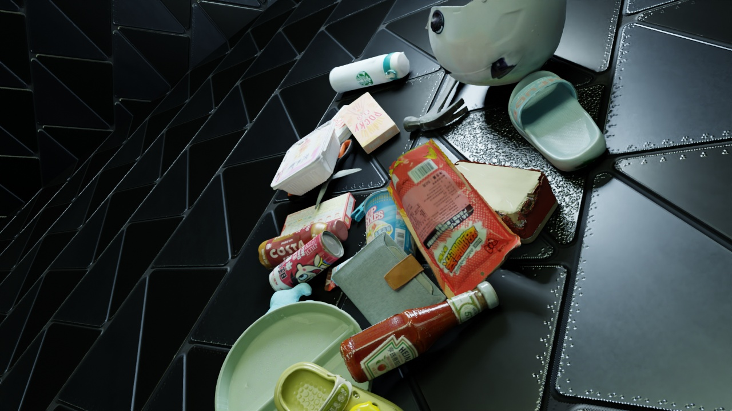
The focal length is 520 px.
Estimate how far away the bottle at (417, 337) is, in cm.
66.0
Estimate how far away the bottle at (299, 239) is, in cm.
95.7
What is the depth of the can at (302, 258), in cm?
89.9
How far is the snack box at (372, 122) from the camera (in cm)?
114.0
